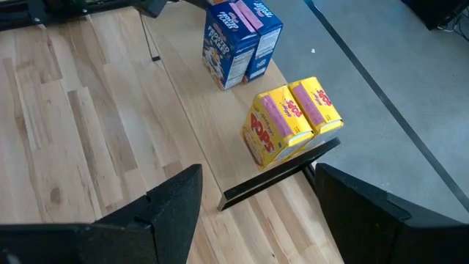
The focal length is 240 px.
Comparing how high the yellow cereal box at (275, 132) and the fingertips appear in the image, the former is higher.
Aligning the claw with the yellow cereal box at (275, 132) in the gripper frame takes 0.032 meters to the right and 0.043 meters down.
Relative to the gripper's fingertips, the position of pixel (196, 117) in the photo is higher.
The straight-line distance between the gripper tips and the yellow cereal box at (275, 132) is 0.175 meters.
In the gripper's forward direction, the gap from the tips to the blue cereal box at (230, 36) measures 0.242 meters.
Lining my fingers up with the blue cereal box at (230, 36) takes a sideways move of 0.023 meters to the left.
